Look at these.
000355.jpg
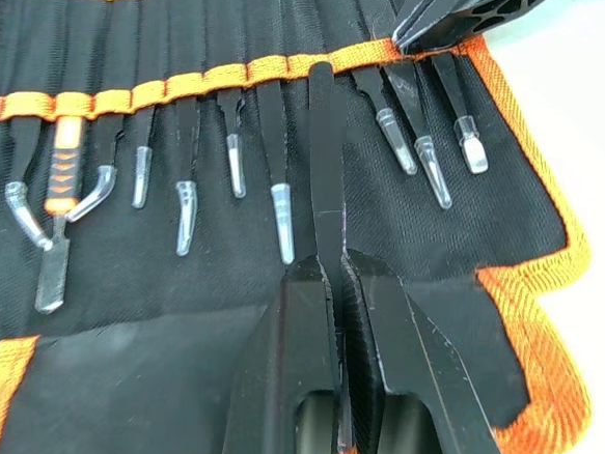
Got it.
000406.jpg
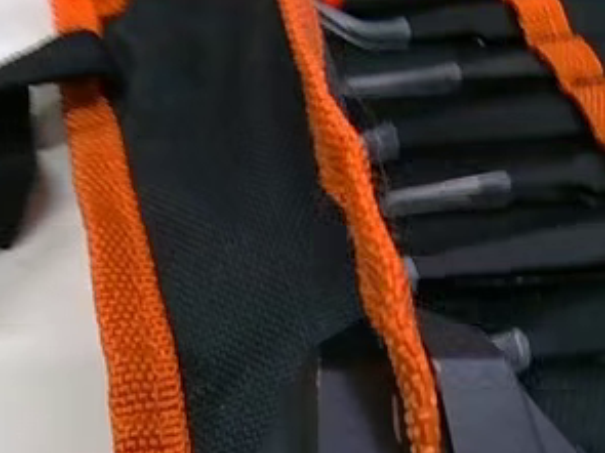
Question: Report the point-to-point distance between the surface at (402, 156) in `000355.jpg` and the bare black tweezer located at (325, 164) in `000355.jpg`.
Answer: About 0.028 m

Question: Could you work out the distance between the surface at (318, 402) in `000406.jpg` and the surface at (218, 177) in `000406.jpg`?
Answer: About 0.087 m

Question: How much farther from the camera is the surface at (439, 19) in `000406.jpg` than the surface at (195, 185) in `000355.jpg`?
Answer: 0.035 m

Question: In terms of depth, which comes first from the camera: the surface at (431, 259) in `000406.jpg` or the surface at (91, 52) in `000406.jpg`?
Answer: The surface at (431, 259) in `000406.jpg`

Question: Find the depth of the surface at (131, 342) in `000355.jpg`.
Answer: About 0.115 m

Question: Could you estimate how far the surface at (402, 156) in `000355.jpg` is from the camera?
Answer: About 0.132 m

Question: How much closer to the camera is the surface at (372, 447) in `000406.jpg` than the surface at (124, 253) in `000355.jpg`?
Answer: 0.066 m

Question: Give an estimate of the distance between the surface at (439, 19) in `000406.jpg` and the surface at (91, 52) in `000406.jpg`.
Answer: About 0.071 m

